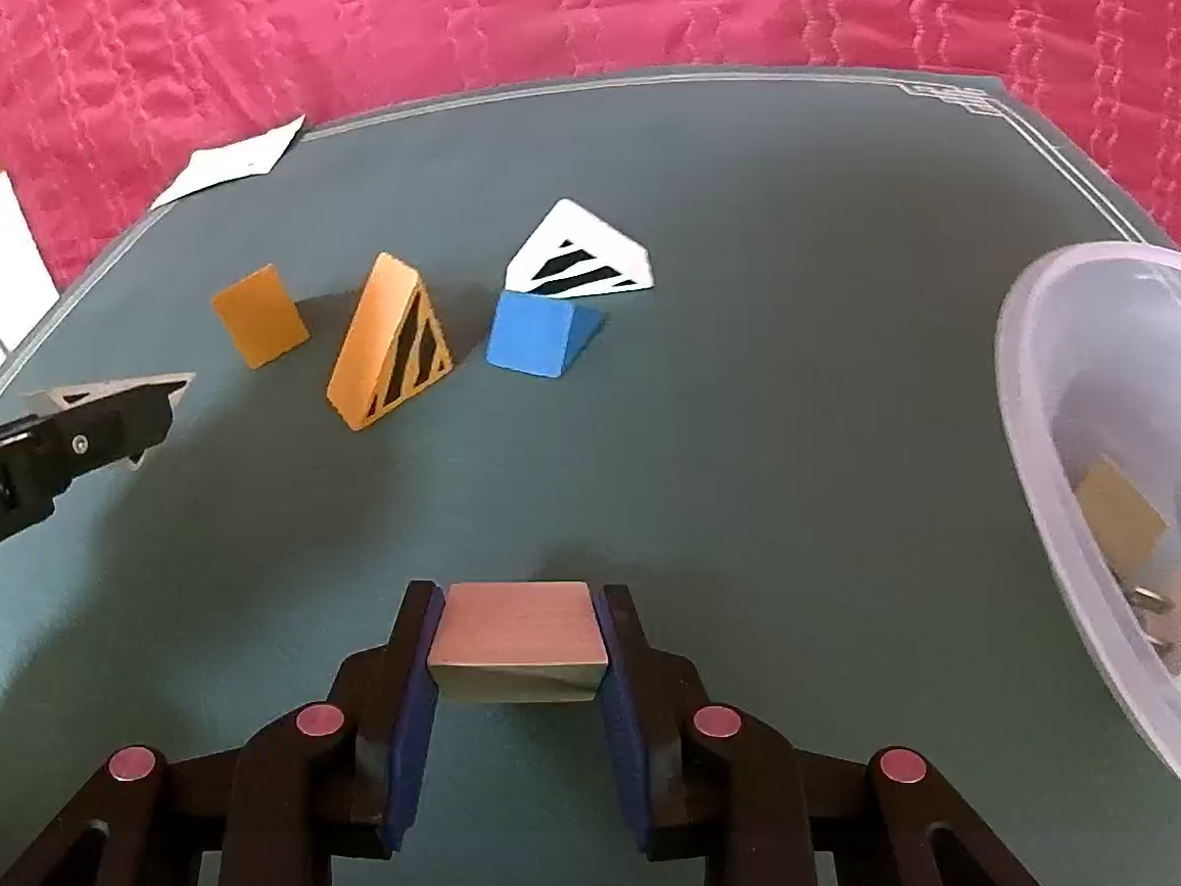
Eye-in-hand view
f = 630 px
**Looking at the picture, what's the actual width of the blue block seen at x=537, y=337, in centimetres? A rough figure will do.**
Just about 3 centimetres.

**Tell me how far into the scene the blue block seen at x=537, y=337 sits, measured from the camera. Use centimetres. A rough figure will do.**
I'd estimate 21 centimetres.

